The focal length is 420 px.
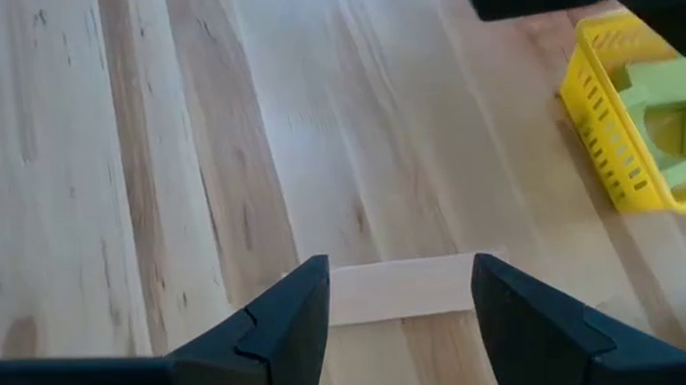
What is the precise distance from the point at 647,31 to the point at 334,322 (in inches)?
9.79

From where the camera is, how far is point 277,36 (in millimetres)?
287

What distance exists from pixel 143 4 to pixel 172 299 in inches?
8.04

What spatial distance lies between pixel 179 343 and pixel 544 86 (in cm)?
27.3

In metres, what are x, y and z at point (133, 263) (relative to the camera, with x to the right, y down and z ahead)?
(-0.118, 0.040, 0.241)

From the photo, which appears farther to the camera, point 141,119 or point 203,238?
point 141,119

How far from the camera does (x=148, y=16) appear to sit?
29.4 cm

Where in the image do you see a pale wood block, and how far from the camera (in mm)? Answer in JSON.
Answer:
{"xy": [400, 285], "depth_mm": 234}

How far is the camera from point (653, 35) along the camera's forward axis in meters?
0.239

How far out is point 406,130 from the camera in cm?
26.4

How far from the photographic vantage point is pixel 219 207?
250mm

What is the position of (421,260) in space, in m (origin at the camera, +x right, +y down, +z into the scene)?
(0.045, 0.039, 0.238)

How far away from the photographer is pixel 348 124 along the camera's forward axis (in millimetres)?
266

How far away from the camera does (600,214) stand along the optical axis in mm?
244

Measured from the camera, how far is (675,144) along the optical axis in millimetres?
253

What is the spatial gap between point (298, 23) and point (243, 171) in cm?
11.3

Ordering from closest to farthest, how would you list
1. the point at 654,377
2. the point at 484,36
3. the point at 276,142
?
1. the point at 654,377
2. the point at 276,142
3. the point at 484,36

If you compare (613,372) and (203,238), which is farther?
(203,238)
